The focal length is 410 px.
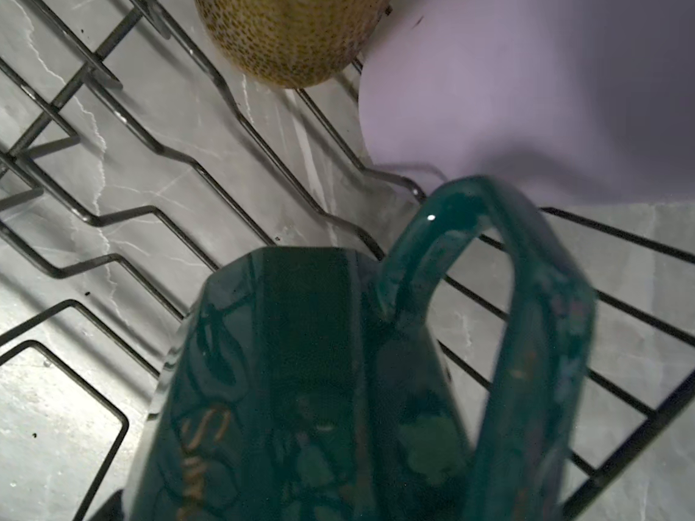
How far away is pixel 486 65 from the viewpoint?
109mm

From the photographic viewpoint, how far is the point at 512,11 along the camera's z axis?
0.101 metres

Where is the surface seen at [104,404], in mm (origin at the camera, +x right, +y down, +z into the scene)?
(-125, 69, 196)

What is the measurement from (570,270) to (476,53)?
74 mm

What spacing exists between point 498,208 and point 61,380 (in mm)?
215

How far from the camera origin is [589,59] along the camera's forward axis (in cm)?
8.6

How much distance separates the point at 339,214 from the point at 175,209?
0.080m

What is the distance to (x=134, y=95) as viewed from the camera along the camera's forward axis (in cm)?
17.5

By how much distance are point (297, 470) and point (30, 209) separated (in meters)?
0.183

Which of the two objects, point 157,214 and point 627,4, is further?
point 157,214

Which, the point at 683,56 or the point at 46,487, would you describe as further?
the point at 46,487

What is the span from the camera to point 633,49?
78 millimetres

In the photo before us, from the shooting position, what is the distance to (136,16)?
168mm

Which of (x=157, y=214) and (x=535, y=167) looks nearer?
(x=535, y=167)

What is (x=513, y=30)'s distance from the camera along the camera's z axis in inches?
3.97

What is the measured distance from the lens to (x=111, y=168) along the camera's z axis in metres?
0.178

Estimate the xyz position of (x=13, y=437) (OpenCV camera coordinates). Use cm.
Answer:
(-16.9, 8.4, 18.8)

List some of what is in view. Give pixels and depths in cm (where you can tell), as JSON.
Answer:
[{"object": "dark teal mug", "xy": [297, 428]}, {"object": "lilac tumbler", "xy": [613, 60], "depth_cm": 8.2}]
